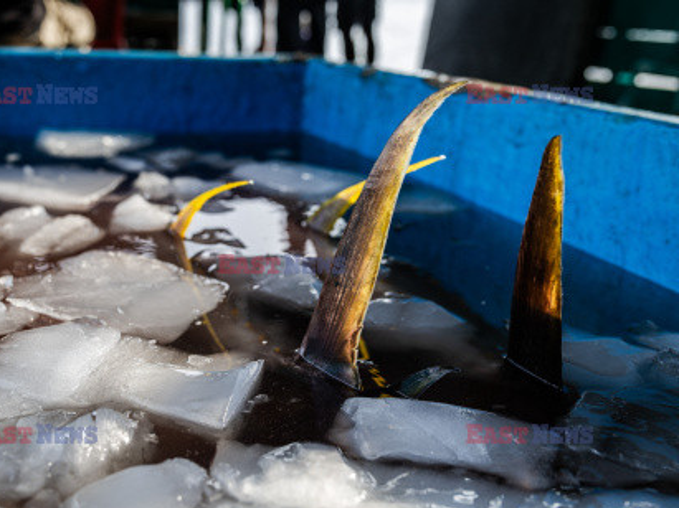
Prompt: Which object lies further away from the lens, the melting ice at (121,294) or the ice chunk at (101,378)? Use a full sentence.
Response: Comparing the ice chunk at (101,378) and the melting ice at (121,294), the more distant object is the melting ice.

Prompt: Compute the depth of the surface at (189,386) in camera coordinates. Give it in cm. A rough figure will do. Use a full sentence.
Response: The depth of the surface at (189,386) is 73 cm.

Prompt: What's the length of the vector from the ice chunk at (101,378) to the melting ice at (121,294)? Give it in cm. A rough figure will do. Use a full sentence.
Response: The segment joining the ice chunk at (101,378) and the melting ice at (121,294) has a length of 14 cm.

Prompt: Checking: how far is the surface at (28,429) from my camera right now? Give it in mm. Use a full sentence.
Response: The distance from the camera to the surface at (28,429) is 680 mm.

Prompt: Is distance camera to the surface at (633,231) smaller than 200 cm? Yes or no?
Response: Yes

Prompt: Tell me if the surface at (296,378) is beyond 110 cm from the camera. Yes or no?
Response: No

